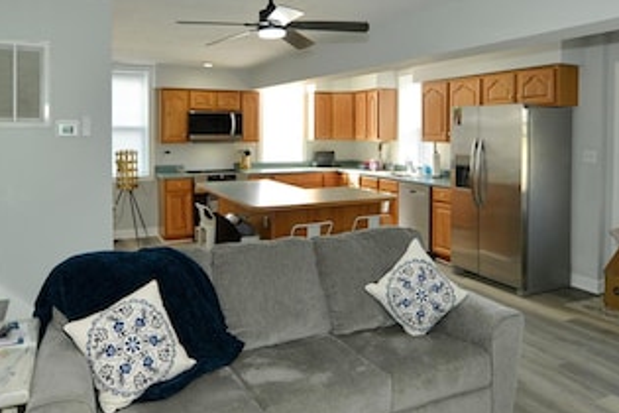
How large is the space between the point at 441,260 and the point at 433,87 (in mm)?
2077

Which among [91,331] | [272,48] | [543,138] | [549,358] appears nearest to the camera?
[91,331]

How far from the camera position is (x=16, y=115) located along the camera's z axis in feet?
12.8

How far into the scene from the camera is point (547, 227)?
5.27 m

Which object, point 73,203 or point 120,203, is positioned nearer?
point 73,203

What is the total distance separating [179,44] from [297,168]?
3261 millimetres

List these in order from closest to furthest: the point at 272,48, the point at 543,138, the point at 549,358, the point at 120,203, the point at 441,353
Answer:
the point at 441,353 < the point at 549,358 < the point at 543,138 < the point at 272,48 < the point at 120,203

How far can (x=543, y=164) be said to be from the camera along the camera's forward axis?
5163mm

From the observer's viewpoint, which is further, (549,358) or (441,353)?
(549,358)

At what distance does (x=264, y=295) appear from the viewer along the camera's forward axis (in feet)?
9.71

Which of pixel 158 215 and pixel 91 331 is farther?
pixel 158 215

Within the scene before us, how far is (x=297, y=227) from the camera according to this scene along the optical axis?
519 centimetres

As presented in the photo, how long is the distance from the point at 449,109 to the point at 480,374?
4112 mm

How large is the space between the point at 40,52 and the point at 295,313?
2732mm

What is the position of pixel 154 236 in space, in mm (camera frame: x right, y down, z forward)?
(-2280, 410, 8099)

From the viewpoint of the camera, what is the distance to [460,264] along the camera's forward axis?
6004 mm

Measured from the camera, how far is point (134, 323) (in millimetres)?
2353

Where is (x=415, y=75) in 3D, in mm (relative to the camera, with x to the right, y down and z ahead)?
(1346, -1681, 6812)

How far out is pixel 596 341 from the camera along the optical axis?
164 inches

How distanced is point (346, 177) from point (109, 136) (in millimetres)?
4635

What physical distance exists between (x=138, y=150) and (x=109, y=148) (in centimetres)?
387

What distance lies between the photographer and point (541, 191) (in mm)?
5184

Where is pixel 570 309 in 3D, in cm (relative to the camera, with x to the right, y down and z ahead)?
(225, 86, 485)
